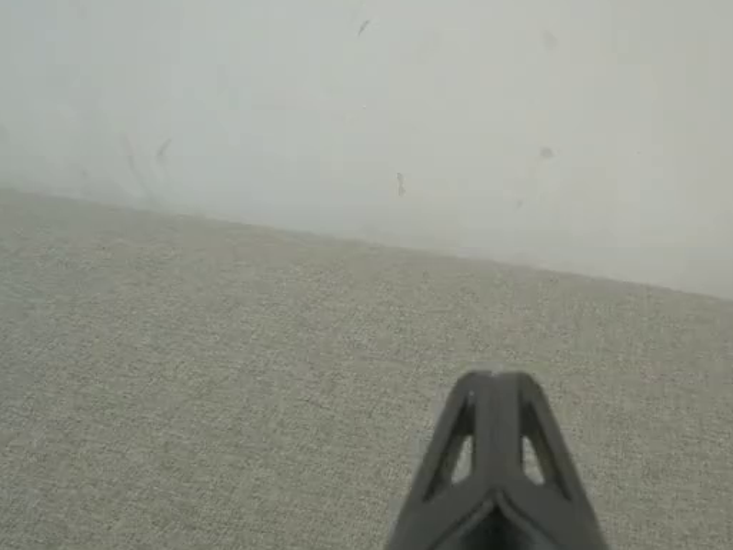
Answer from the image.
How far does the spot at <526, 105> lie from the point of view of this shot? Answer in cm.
Looks like 54.3 centimeters.
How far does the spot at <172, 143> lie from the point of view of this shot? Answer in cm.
Looks like 68.6 centimeters.
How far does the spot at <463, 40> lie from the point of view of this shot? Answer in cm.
Looks like 53.6 centimeters.
